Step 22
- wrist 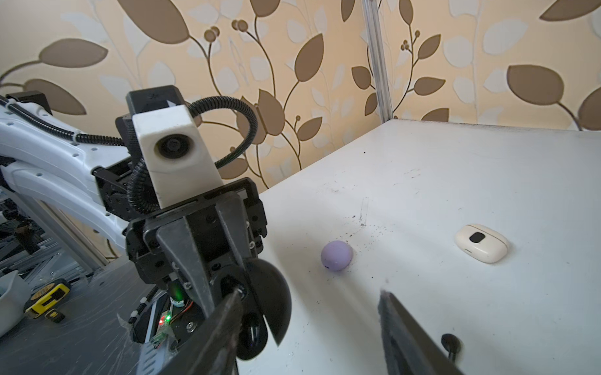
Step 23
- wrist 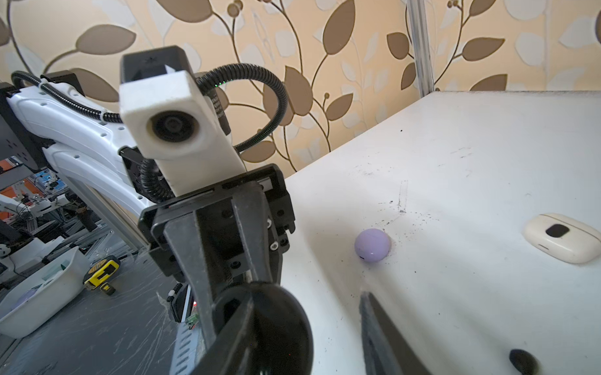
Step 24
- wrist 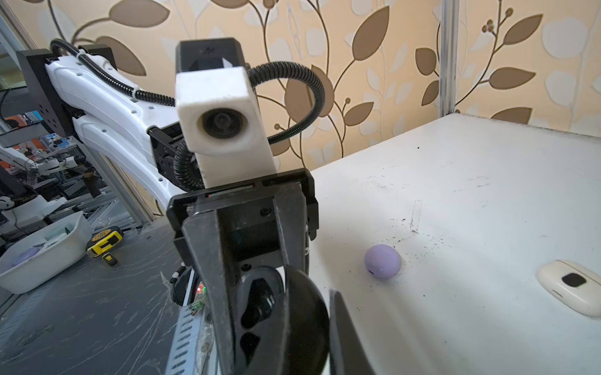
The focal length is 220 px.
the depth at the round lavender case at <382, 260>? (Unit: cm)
31.2

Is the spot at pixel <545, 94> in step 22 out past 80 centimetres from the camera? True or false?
False.

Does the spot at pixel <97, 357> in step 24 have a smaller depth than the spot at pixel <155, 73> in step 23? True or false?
False.

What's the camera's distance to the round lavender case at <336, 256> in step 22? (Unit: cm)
34.3

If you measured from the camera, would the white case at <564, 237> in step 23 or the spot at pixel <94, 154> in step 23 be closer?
white case at <564, 237> in step 23

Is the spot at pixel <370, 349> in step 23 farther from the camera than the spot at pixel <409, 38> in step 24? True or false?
False.

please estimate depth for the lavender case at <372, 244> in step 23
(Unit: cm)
30.8

